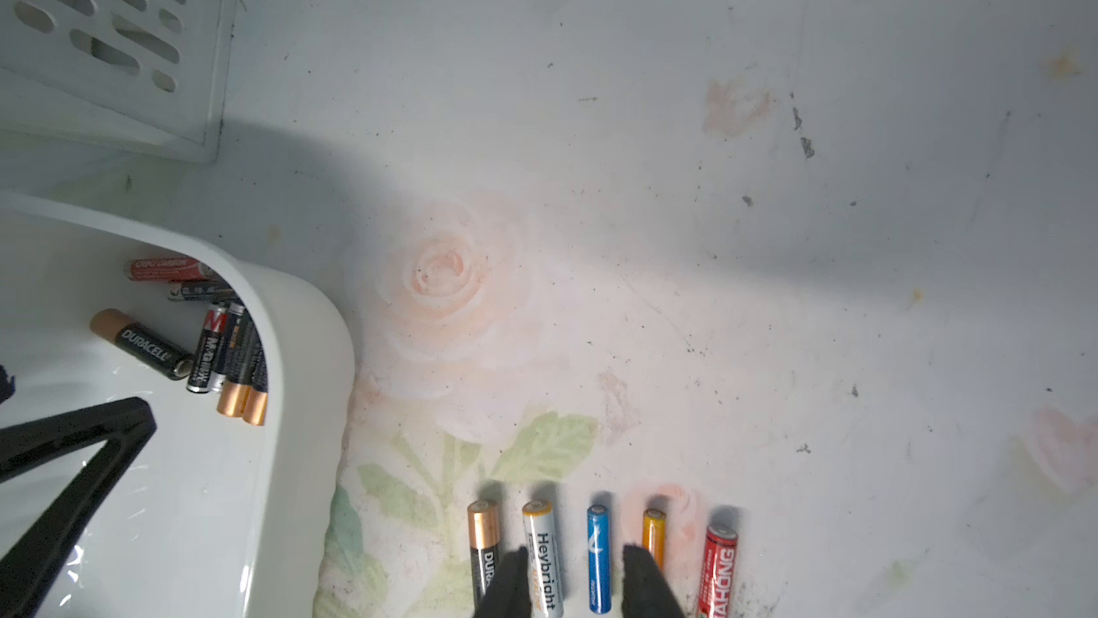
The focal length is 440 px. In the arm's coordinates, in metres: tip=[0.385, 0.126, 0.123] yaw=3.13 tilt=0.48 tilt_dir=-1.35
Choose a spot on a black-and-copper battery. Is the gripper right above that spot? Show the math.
Black-and-copper battery: pixel (217, 311)
Spot straight below the gripper: (591, 428)
Gap right in the picture ≈ -0.180 m
Gap up in the picture ≈ 0.050 m
Picture right, in the arm's axes = (cos(yaw), sin(yaw)) = (cos(3.13), sin(3.13)) = (-1.000, 0.012)
Picture up, in the arm's axes = (-sin(yaw), cos(yaw)) = (-0.012, -1.000)
Move = gap right × picture right + gap up × picture up = -0.180 × (-1.000, 0.012) + 0.050 × (-0.012, -1.000) = (0.179, -0.052) m
Goal = tip + move = (0.385, 0.126) + (0.179, -0.052) = (0.564, 0.074) m
Distance to move = √(0.179² + (-0.052)²) = 0.186 m
Lined up (within 0.02 m)? 0.186 ≥ 0.02, so no
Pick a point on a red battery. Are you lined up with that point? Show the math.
Red battery: pixel (722, 537)
Spot straight below the gripper: (591, 428)
Gap right in the picture ≈ 0.057 m
Gap up in the picture ≈ -0.039 m
Picture right, in the arm's axes = (cos(yaw), sin(yaw)) = (cos(3.13), sin(3.13)) = (-1.000, 0.012)
Picture up, in the arm's axes = (-sin(yaw), cos(yaw)) = (-0.012, -1.000)
Move = gap right × picture right + gap up × picture up = 0.057 × (-1.000, 0.012) + (-0.039) × (-0.012, -1.000) = (-0.057, 0.040) m
Goal = tip + move = (0.385, 0.126) + (-0.057, 0.040) = (0.328, 0.166) m
Distance to move = √((-0.057)² + 0.040²) = 0.070 m
Lined up (within 0.02 m)? 0.070 ≥ 0.02, so no
